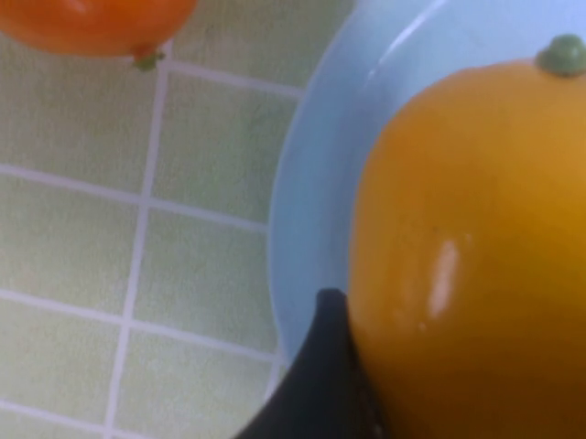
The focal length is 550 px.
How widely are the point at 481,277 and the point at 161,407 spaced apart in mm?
124

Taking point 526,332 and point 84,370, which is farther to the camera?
point 84,370

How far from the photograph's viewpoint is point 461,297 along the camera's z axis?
0.258ft

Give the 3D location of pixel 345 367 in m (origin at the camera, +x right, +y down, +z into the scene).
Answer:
(0.009, 0.021, 0.081)

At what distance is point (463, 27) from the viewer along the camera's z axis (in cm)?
13.8

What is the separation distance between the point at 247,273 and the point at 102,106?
61mm

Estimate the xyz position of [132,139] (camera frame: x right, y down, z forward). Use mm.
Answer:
(-42, -24, 151)

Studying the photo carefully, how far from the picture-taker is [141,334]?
0.541 feet

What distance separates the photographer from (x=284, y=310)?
0.16 m

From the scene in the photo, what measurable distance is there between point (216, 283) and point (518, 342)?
0.10 meters

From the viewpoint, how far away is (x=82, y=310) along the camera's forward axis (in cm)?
16.4

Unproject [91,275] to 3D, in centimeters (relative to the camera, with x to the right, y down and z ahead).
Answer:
(-5.6, 1.5, 16.1)

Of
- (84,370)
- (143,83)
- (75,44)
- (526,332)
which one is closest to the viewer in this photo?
(526,332)

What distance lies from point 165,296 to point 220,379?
0.03m

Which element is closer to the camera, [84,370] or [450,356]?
[450,356]

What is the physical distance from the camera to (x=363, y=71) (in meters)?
0.14

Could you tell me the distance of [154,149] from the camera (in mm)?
151

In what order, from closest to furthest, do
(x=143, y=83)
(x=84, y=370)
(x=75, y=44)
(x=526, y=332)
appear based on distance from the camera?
(x=526, y=332)
(x=75, y=44)
(x=143, y=83)
(x=84, y=370)

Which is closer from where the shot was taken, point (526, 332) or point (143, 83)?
point (526, 332)

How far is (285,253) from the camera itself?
0.505 feet

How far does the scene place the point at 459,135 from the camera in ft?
0.27

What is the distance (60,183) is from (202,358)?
65mm

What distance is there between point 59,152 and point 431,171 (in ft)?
0.36
